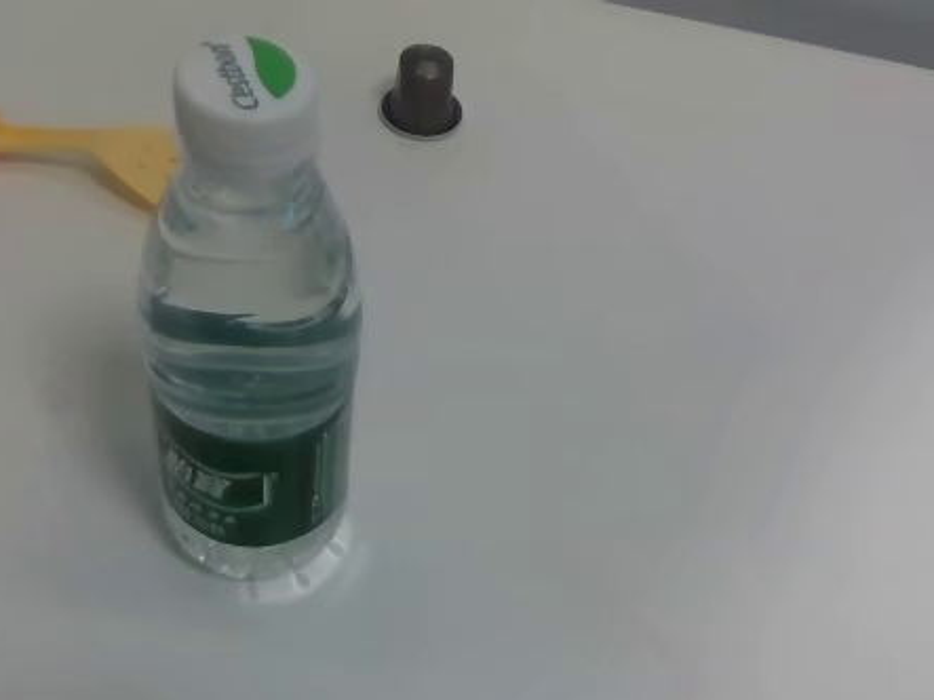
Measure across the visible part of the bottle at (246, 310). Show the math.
Physical size ≈ 5.6 cm
Opposite edges: (142, 310), (359, 310)
Size in pixels = 359 - 142 = 217 px
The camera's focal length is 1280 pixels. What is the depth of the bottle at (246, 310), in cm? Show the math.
Depth = focal length * physical size / size in pixels = 1280 * 5.6 / 217 = 33.0 cm
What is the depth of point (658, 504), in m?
0.459
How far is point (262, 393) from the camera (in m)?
0.341
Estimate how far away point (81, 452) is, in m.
0.442
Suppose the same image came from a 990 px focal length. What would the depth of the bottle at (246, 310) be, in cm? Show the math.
Depth = focal length * physical size / size in pixels = 990 * 5.6 / 217 = 25.5 cm
